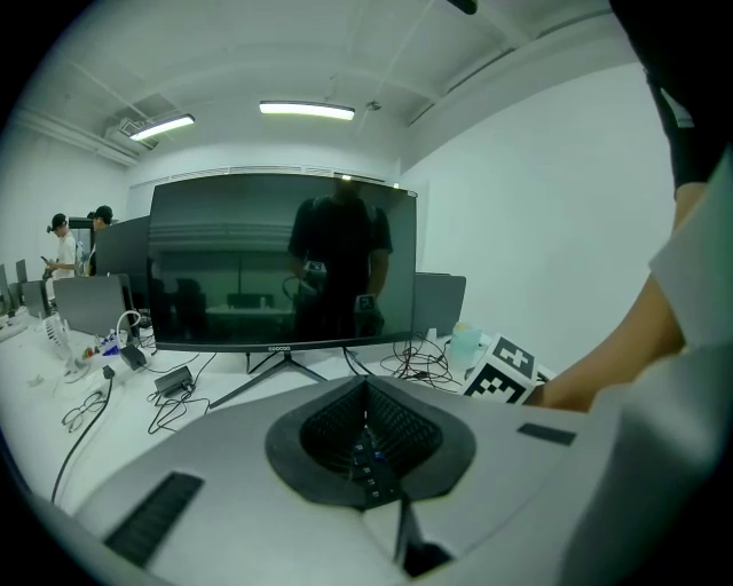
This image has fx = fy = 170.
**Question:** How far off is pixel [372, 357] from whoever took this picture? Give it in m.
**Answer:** roughly 0.497 m

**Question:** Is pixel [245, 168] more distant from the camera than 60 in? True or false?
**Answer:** true

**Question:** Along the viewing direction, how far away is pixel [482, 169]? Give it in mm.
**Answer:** roughly 1216 mm

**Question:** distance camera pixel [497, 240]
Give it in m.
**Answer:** roughly 1.170 m

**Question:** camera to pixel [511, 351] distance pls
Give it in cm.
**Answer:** roughly 15.9 cm

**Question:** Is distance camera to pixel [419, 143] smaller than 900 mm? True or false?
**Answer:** false

